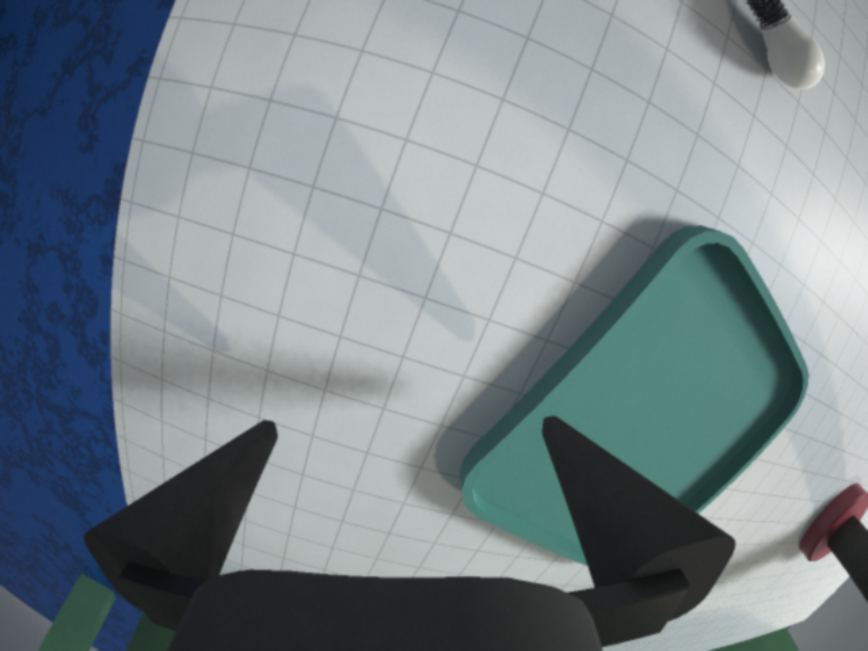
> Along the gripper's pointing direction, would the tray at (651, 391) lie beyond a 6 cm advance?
No
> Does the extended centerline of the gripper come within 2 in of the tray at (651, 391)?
No
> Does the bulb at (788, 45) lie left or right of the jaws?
Right
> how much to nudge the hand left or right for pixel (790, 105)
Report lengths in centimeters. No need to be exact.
Right: 17 cm
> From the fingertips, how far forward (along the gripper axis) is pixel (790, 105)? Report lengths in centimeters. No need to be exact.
2 cm
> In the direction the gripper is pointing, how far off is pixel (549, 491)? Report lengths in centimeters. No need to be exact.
3 cm
